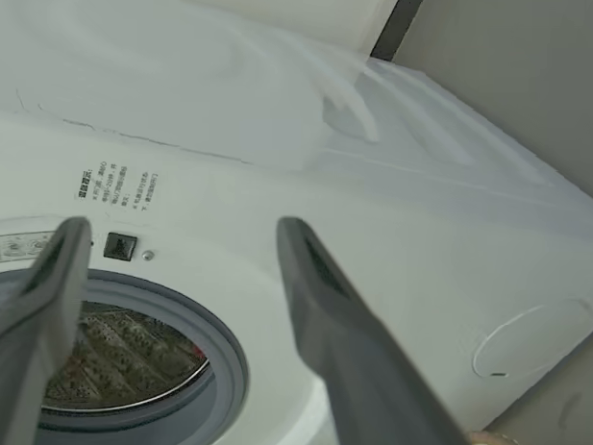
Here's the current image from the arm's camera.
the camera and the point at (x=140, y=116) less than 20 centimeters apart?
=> No.
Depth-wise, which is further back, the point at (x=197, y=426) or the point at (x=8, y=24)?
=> point at (x=197, y=426)
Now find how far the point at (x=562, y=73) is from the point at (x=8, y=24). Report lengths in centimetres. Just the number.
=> 62.3
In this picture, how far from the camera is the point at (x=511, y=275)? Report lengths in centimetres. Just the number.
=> 44.2
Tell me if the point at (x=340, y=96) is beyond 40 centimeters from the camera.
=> Yes.
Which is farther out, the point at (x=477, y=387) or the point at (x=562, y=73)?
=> point at (x=562, y=73)
